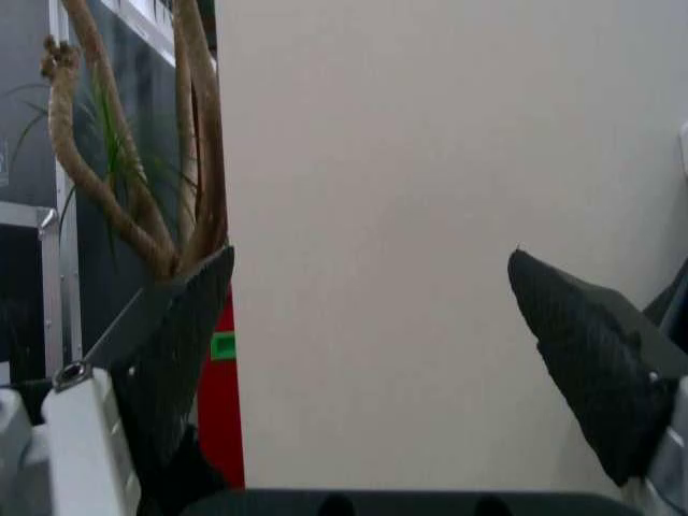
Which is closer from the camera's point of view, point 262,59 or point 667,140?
point 667,140

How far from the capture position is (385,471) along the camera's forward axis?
1.510ft

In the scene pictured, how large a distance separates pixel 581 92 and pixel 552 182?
0.089 m

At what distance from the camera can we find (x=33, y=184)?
94.1 cm

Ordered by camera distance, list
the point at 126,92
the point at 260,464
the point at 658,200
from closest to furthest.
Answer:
the point at 658,200, the point at 260,464, the point at 126,92

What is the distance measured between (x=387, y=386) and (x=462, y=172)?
0.232 m

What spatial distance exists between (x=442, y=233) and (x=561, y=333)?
0.369 m

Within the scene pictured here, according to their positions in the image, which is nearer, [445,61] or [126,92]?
[445,61]

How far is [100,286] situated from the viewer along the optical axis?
40.24 inches

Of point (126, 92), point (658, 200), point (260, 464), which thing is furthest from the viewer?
point (126, 92)

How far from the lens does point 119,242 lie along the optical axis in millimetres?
1084

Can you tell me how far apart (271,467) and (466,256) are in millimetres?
346

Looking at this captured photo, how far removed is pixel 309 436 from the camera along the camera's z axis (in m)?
0.484

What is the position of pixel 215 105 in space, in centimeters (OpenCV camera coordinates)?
(-30.3, -27.6, 82.1)

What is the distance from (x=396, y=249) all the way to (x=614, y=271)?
0.257m

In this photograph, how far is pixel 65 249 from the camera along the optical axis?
3.057ft

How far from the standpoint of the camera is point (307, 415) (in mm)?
485

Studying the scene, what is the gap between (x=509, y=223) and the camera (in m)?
0.439

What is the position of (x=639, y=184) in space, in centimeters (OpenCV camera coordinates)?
(34.7, -6.9, 40.9)

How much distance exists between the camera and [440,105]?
46.1 cm

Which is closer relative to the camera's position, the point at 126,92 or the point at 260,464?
the point at 260,464

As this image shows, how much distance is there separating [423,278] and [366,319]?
0.086m

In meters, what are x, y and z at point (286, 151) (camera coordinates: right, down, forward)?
(-0.083, -0.120, 0.504)
